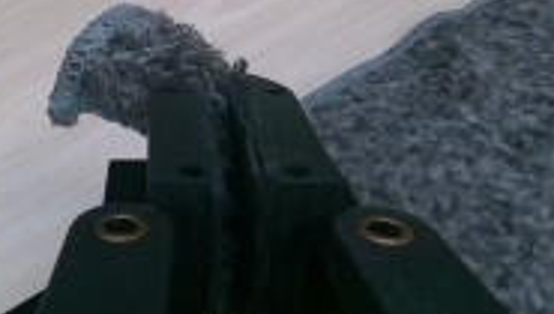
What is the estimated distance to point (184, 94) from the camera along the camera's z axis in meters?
0.097

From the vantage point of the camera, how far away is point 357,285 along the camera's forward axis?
70 mm

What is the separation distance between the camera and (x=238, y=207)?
0.091 m

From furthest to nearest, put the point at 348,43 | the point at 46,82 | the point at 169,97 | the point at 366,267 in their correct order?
1. the point at 348,43
2. the point at 46,82
3. the point at 169,97
4. the point at 366,267

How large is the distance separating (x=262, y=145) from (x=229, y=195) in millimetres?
10

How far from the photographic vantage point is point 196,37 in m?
0.118

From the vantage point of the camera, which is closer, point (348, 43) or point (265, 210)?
point (265, 210)

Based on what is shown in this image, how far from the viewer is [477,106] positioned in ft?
0.810

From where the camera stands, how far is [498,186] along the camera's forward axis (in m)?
0.235

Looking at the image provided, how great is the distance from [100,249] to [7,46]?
192mm

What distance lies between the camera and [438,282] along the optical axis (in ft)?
0.228

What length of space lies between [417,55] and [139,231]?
0.646 ft

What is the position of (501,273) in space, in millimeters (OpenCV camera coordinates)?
(69, 36, 224)

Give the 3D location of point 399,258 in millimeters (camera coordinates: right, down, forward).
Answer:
(12, 10, 73)

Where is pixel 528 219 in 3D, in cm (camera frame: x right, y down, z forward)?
(8.0, 2.0, 23.2)

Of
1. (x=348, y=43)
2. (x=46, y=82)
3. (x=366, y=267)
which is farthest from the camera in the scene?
(x=348, y=43)

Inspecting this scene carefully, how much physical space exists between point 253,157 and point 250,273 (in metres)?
0.015

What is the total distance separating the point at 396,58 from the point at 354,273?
0.189m

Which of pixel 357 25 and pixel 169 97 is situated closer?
pixel 169 97

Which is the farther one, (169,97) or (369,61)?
(369,61)

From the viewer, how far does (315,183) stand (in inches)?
3.19

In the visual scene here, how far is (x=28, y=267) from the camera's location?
0.669 ft
